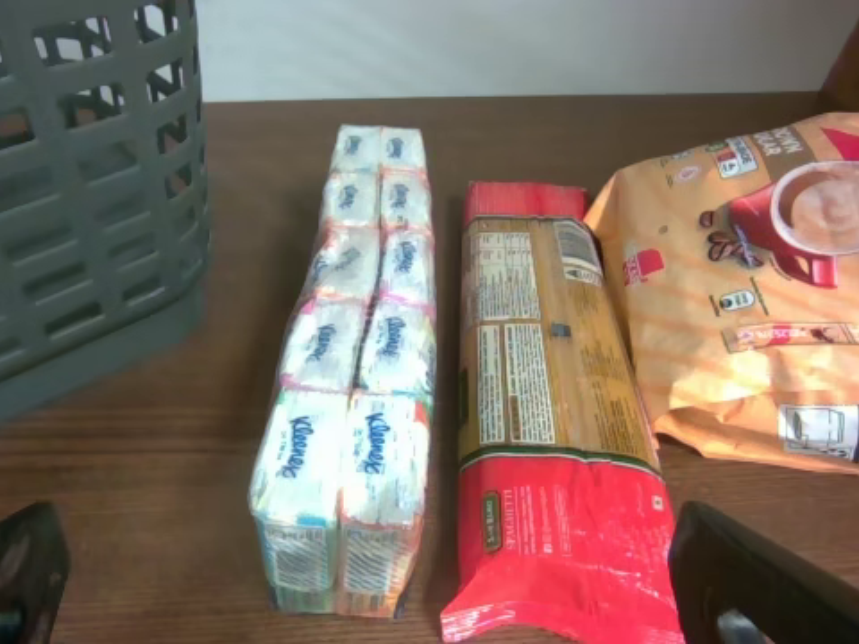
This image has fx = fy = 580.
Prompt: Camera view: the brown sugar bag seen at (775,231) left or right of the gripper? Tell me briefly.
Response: Easy: right.

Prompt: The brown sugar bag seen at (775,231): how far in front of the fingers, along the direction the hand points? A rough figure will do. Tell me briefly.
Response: Looks like 20 cm.

